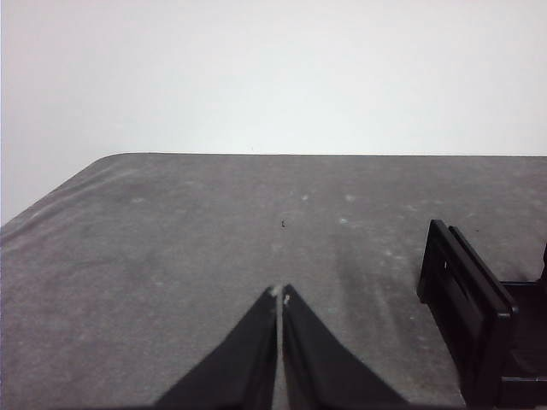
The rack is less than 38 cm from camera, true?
Yes.

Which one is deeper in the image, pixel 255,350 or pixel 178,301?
Pixel 178,301.

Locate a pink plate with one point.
Not in frame.

